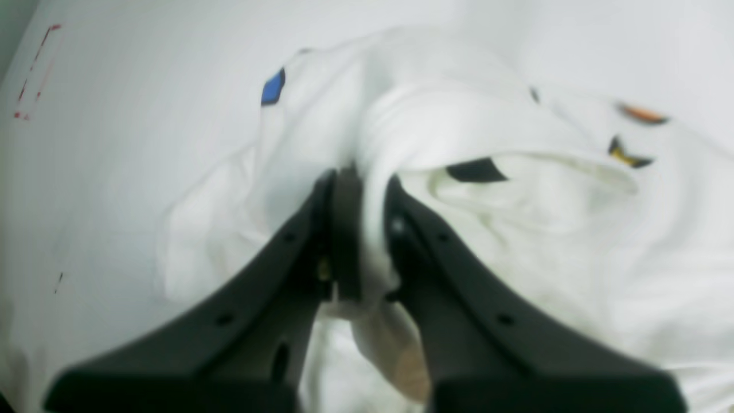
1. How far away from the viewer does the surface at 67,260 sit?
It's roughly 33.0 centimetres from the lens.
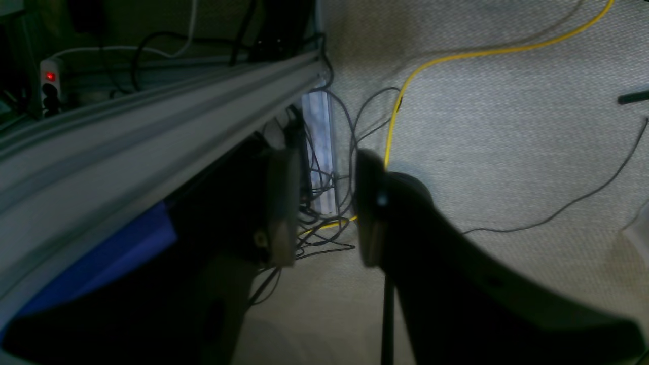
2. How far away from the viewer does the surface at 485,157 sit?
It's roughly 73.0 centimetres from the lens.
